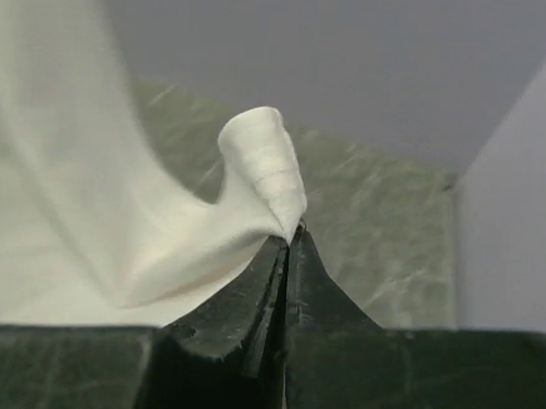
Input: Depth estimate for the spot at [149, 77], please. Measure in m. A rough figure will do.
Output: 0.81 metres
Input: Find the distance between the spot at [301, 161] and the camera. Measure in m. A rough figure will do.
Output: 0.76 metres
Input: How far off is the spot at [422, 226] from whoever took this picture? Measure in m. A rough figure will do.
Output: 0.73 metres
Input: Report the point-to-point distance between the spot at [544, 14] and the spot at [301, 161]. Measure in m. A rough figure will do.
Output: 0.39 metres
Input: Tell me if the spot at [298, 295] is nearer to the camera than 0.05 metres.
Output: no
